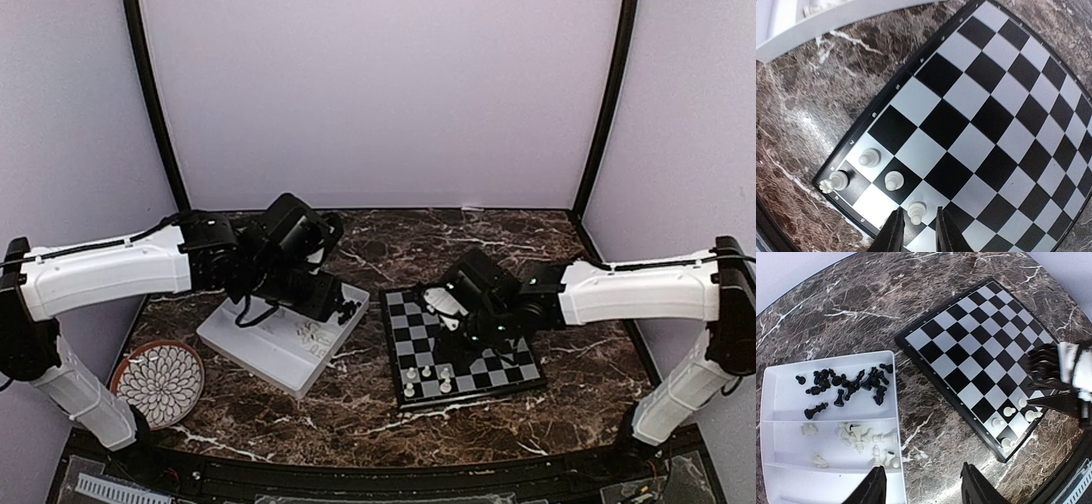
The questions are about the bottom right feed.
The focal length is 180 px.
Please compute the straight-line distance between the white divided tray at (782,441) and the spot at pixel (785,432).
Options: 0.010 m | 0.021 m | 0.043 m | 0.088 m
0.021 m

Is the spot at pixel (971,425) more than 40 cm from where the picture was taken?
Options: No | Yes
No

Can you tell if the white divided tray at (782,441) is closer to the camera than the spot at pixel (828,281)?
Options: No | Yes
Yes

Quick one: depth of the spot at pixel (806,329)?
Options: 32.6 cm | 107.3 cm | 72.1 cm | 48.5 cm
32.6 cm

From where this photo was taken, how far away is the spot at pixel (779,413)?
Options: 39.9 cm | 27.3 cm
27.3 cm

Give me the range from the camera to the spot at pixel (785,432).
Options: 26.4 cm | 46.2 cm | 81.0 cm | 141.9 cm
26.4 cm

